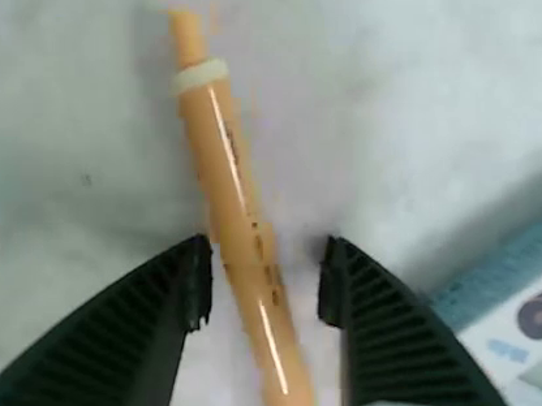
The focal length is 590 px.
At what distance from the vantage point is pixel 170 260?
0.118 m

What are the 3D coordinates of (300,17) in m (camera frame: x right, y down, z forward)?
(0.006, -0.039, 0.120)

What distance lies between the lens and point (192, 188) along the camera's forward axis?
13.0 cm

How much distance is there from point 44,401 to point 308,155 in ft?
0.233

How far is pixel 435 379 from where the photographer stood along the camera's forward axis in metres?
0.093

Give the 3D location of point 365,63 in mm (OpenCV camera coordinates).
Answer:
(20, -30, 124)

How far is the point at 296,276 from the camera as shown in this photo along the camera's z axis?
13.6 centimetres

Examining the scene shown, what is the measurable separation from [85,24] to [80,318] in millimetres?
60

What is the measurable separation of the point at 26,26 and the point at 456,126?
0.308 ft

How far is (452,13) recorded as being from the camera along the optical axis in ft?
0.399

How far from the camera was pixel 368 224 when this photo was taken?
134mm

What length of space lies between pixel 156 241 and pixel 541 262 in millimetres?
79

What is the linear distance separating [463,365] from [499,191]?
0.051m

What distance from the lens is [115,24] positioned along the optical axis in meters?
0.119

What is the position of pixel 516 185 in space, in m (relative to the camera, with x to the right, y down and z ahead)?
(0.054, -0.004, 0.134)

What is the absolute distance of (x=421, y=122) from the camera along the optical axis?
128 millimetres

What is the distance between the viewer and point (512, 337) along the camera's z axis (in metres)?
0.116
